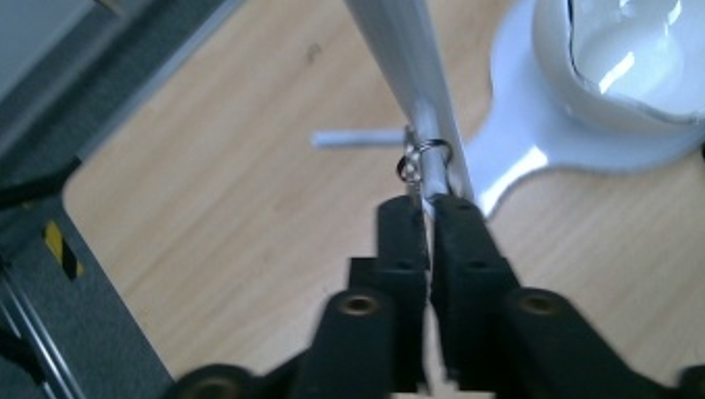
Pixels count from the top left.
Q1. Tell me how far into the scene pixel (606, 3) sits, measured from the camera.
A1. ~30.7cm

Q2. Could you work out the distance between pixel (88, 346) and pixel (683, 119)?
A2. ~133.1cm

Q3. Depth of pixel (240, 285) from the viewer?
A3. ~38.3cm

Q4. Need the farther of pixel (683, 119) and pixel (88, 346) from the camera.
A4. pixel (88, 346)

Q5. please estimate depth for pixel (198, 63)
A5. ~44.3cm

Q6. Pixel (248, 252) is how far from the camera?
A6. ~38.7cm

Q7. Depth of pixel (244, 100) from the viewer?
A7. ~41.9cm

